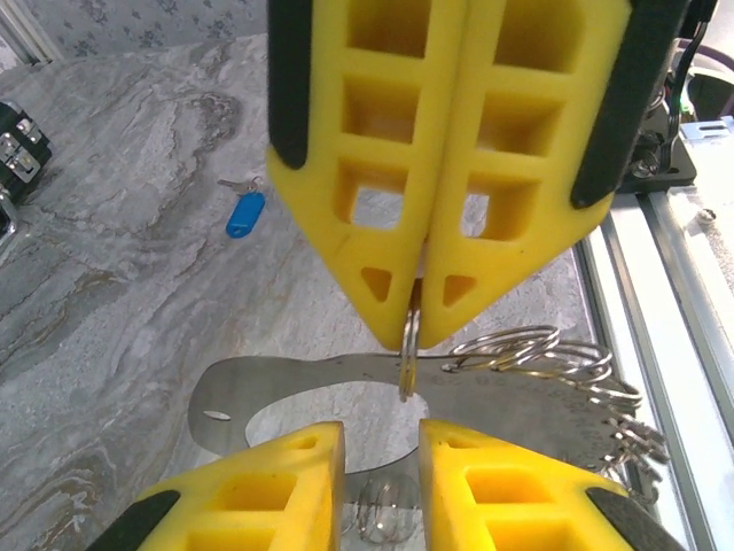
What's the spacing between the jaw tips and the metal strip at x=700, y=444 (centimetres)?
20.3 centimetres.
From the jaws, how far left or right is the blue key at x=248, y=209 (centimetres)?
10.5 centimetres left.
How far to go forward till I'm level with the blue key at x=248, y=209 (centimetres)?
28.2 centimetres.
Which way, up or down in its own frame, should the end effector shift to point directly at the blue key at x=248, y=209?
Down.
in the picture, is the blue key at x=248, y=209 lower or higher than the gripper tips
Higher.
